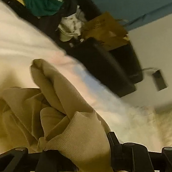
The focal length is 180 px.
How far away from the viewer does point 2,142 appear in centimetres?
21.9

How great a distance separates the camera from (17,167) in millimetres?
75

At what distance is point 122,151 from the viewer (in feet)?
0.331

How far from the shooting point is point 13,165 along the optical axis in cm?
7.5

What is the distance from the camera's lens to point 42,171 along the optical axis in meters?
0.073

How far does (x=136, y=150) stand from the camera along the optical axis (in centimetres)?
9.3

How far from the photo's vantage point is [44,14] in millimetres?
752
